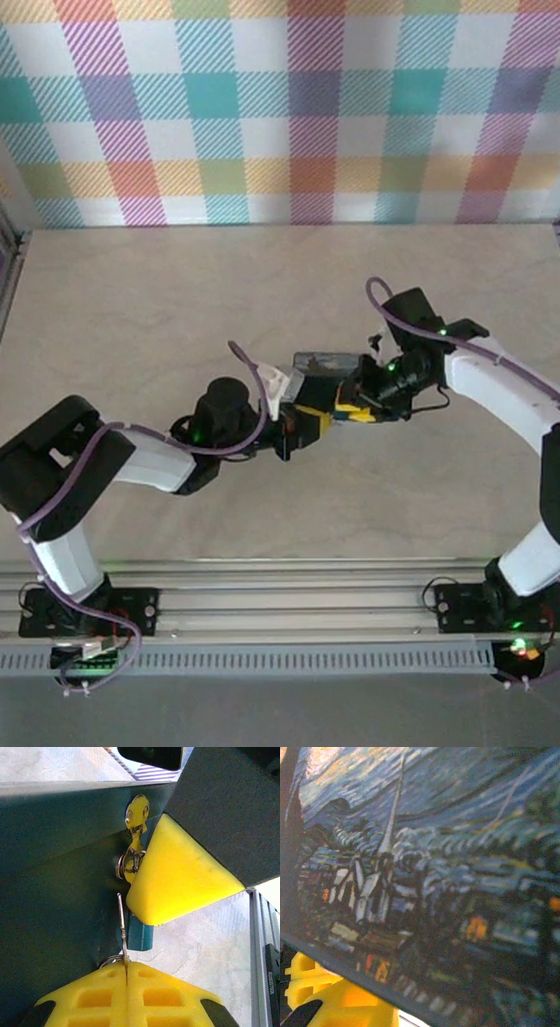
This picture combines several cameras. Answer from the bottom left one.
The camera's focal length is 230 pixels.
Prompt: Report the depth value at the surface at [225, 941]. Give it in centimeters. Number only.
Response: 36.1

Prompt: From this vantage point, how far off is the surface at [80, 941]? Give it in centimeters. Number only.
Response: 8.0

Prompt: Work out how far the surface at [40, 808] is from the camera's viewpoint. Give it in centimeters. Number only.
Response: 5.1

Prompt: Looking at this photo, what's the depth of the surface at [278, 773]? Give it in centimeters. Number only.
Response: 6.3

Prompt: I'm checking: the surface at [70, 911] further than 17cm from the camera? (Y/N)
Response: N

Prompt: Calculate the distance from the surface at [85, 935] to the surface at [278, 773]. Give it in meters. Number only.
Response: 0.076

